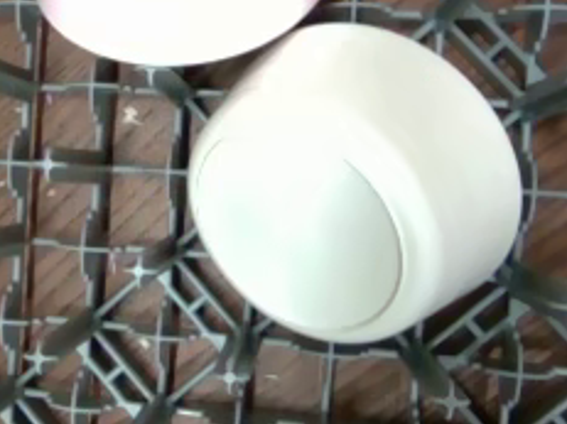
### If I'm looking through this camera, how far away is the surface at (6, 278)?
382mm

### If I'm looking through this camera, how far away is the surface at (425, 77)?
274mm

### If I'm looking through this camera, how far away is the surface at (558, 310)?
342mm

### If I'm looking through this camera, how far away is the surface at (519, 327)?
371mm

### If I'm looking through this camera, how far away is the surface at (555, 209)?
381mm

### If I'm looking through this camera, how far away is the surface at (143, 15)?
275mm

